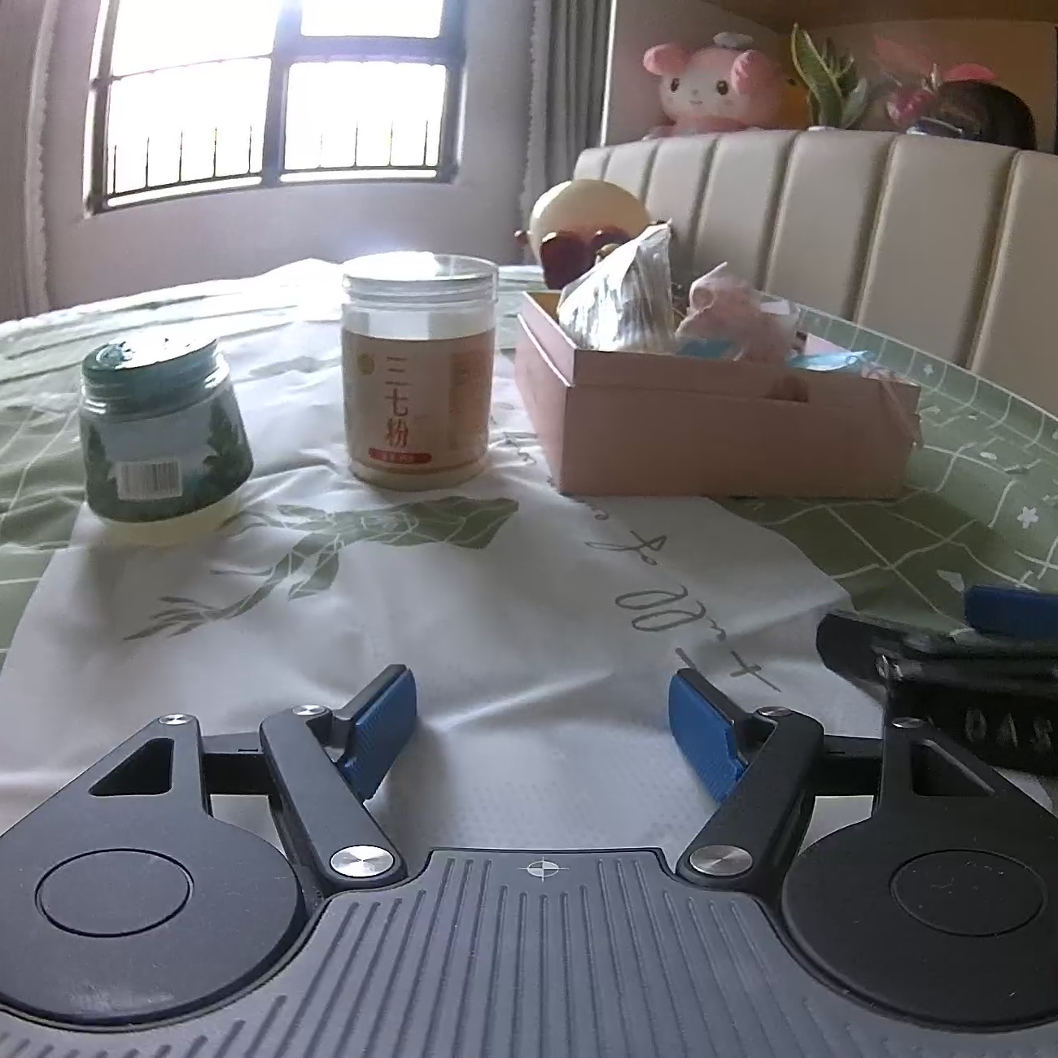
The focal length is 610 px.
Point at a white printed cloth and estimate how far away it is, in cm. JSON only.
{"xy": [457, 636], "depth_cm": 18.1}
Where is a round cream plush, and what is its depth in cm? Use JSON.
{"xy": [588, 216], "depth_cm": 93.7}
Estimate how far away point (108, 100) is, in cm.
130.5
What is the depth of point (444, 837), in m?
0.118
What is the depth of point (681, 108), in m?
1.216
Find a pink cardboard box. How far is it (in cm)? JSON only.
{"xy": [702, 440], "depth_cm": 26.8}
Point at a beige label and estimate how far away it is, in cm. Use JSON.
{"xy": [420, 370], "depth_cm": 24.9}
